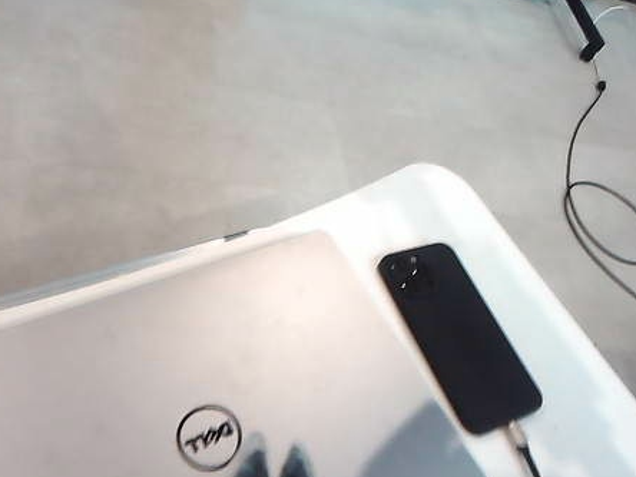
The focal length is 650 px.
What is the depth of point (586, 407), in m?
0.546
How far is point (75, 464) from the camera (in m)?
0.366
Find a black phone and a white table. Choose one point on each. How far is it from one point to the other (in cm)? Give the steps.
Black phone: pixel (457, 335), depth ≈ 53.0 cm
White table: pixel (610, 471), depth ≈ 51.6 cm
Offset in the image plane ≈ 15.7 cm
Depth offset = 53.0 - 51.6 = 1.4 cm
Total distance = sqrt(offset in the image plane^2 + depth offset^2) = sqrt(15.7^2 + 1.4^2) = 15.8 cm
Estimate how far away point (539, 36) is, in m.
2.314
